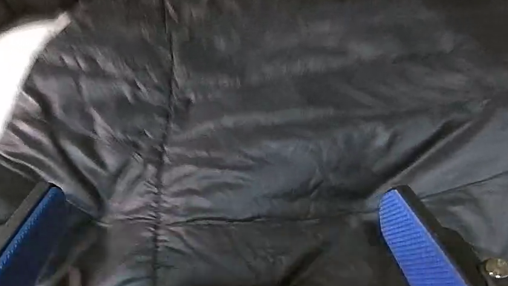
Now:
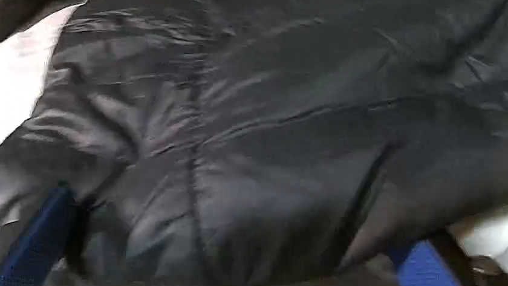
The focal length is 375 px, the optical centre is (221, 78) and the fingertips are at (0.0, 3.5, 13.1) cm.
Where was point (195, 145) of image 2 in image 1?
[157, 221]
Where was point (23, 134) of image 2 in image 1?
out of view
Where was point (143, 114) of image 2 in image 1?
[111, 177]
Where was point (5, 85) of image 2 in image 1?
out of view
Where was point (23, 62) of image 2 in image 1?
out of view
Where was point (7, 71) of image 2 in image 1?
out of view
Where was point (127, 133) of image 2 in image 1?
[96, 191]
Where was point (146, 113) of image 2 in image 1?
[114, 178]
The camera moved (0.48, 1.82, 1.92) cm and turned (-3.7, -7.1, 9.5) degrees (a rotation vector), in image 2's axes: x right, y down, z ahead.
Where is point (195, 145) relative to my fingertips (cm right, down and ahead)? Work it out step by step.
Match in image 1: (157, 221)
Lens distortion: too large to triangulate
Depth by eye ≈ 12.3 cm
Right of the camera = (x - centre x) · depth / focal length = (195 - 221) · 12.3 / 375 = -0.9 cm
Down from the camera = (y - centre y) · depth / focal length = (145 - 78) · 12.3 / 375 = 2.2 cm
Offset = (right, down, depth) - fingertips = (-0.9, 2.2, 12.3) - (0.0, 3.5, 13.1) = (-0.9, -1.3, -0.8) cm
Is that point where the fingertips would close? maybe
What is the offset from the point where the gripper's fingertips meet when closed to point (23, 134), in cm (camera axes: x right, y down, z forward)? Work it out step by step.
Match in image 1: out of view, so can't triangulate
Depth by eye ≈ 13.9 cm
Right of the camera ≈ -8.3 cm
Down from the camera ≈ 2.3 cm
Offset = (right, down, depth) - fingertips = (-8.3, 2.3, 13.9) - (0.0, 3.5, 13.1) = (-8.3, -1.2, 0.8) cm
Is that point where the fingertips would close? no
